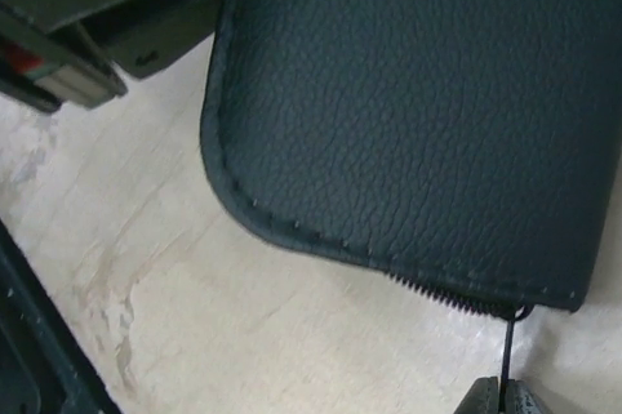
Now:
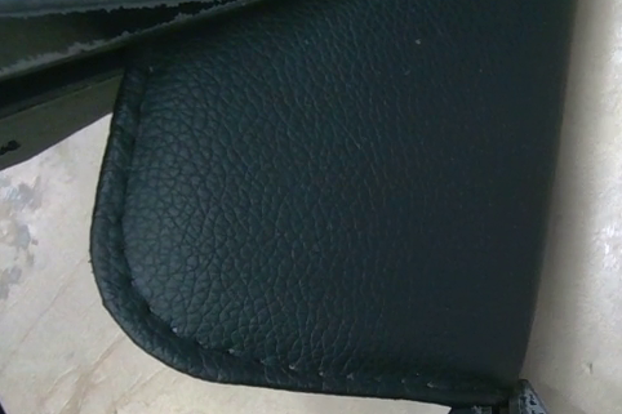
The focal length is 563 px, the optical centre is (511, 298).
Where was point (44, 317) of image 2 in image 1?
[69, 195]
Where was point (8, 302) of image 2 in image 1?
[36, 182]
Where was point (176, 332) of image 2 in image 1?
moved
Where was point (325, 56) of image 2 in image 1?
out of view
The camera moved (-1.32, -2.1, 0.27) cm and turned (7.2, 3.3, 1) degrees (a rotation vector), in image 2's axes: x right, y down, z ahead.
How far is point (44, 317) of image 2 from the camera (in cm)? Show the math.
In image 1: (69, 195)
Lens distortion: too large to triangulate
Depth ≈ 24.6 cm
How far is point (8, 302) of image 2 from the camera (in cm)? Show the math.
In image 1: (36, 182)
Lens distortion: too large to triangulate
Depth ≈ 25.9 cm
